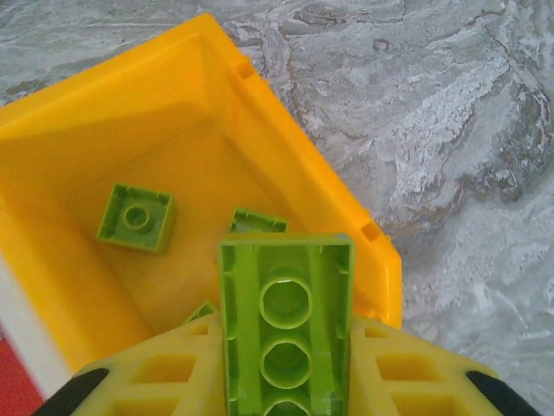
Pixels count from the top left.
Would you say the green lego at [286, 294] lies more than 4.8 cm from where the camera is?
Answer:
Yes.
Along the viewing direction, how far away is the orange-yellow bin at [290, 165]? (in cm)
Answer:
15.5 cm.
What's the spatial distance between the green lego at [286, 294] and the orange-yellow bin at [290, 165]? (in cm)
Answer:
8.5 cm.
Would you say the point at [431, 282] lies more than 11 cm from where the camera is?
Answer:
Yes.
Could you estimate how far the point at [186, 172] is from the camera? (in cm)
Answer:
21.0 cm.
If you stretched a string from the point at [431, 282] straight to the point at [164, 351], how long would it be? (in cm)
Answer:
19.5 cm.
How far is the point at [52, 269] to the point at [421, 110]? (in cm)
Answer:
24.6 cm.
